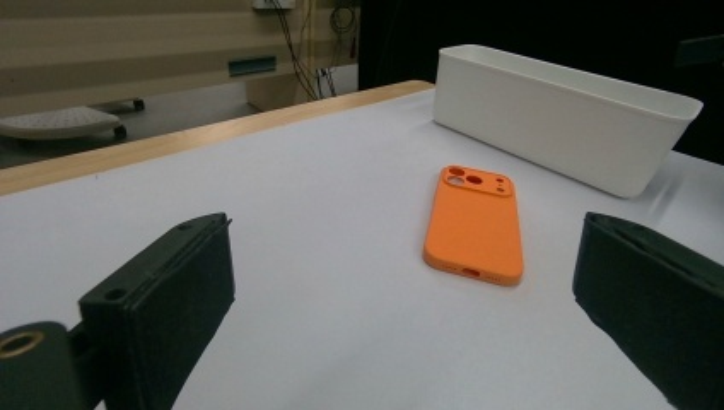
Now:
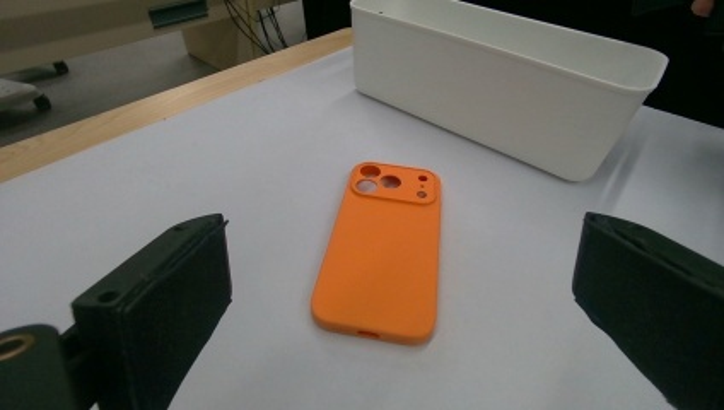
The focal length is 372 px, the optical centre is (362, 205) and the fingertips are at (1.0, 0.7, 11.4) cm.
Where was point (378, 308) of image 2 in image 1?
[477, 255]
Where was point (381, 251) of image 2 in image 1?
[474, 222]
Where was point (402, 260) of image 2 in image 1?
[491, 228]
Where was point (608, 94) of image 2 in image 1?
[653, 122]
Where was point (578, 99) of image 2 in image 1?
[629, 126]
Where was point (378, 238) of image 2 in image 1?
[470, 213]
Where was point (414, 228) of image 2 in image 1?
[497, 209]
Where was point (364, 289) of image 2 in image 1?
[464, 243]
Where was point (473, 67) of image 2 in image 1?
[542, 100]
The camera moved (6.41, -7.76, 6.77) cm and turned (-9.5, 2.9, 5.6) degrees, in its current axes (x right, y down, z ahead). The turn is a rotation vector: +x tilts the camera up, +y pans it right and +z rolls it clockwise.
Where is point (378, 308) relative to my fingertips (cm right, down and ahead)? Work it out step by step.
Match in image 1: (477, 255)
Lens distortion: small
Without the rotation = (477, 255) rotated by (9.5, -2.9, -5.6) degrees = (457, 183)
Shift in y = 183 − 308 = -125 px
Pixels from centre = 183 − 205 = -22 px
Depth = (focal length × move down − pixels from centre × move ahead) / shift = (372 × (-7.76) − (-22) × 6.77) / (-125) = (-2886.72 − (-148.94)) / (-125) = -2737.78 / (-125) = 21.9 cm
Right of the camera = (x − centre x) × depth / focal length = (378 − 362) × 21.9 / 372 = 0.9 cm
Down from the camera = (y − centre y) × depth / focal length = (308 − 205) × 21.9 / 372 = 6.1 cm
From the fingertips = (right, down, depth) − fingertips = (0.9, 6.1, 21.9) − (1.0, 0.7, 11.4) = (-0.1, 5.4, 10.5) cm
Between the fingers? no
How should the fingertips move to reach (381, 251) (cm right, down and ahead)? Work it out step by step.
Match in image 1: (474, 222)
Lens distortion: small
Without the rotation = (474, 222) rotated by (9.5, -2.9, -5.6) degrees = (453, 150)
Shift in y = 150 − 251 = -101 px
Pixels from centre = 150 − 205 = -55 px
Depth = (focal length × move down − pixels from centre × move ahead) / shift = (372 × (-7.76) − (-55) × 6.77) / (-101) = (-2886.72 − (-372.35)) / (-101) = -2514.37 / (-101) = 24.9 cm
Right of the camera = (x − centre x) × depth / focal length = (381 − 362) × 24.9 / 372 = 1.3 cm
Down from the camera = (y − centre y) × depth / focal length = (251 − 205) × 24.9 / 372 = 3.1 cm
From the fingertips = (right, down, depth) − fingertips = (1.3, 3.1, 24.9) − (1.0, 0.7, 11.4) = (0.3, 2.4, 13.5) cm
Between the fingers? no
